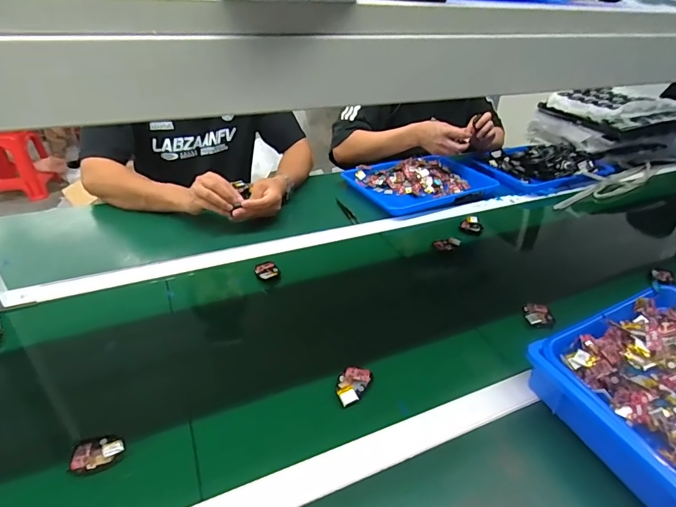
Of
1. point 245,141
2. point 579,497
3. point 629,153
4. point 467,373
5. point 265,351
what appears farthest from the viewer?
point 265,351

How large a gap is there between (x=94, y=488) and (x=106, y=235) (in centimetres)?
57.0

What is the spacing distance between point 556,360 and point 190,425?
0.42 metres

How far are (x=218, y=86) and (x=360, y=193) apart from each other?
1.594 ft

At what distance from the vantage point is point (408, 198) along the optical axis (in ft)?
3.21

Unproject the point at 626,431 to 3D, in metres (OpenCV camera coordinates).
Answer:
(0.287, 0.177, 0.413)

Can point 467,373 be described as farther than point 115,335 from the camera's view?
No

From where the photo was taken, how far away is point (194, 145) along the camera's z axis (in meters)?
1.05

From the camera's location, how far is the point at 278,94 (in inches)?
45.49

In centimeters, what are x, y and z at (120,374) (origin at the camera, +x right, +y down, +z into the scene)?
(-48.1, 26.8, 94.9)

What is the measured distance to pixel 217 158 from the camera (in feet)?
3.57

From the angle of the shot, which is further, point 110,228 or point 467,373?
point 110,228

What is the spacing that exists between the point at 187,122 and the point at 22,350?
591 millimetres

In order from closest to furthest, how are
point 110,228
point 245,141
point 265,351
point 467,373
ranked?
point 467,373, point 110,228, point 245,141, point 265,351

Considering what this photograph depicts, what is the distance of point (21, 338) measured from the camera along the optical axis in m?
0.67

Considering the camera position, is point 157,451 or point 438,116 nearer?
point 157,451

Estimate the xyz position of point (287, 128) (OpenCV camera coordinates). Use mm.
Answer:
(-131, -330, 1113)

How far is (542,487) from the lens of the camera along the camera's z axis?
425 millimetres

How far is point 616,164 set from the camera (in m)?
1.19

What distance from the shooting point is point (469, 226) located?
0.88 m

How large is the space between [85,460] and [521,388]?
0.50m

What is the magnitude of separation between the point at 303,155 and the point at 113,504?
0.81 m

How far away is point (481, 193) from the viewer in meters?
0.99
